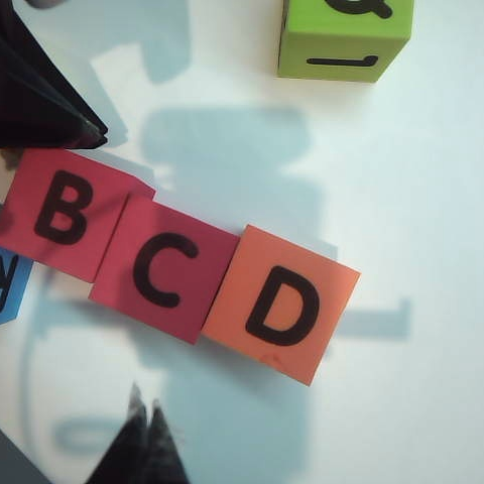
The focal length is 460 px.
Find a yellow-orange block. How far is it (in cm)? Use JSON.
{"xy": [283, 294], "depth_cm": 18.9}
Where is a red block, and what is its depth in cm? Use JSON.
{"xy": [67, 199], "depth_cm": 20.0}
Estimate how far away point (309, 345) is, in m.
0.188
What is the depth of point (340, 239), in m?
0.235
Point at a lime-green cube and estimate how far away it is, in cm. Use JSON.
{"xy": [333, 39], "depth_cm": 19.3}
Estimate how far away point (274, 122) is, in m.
0.240
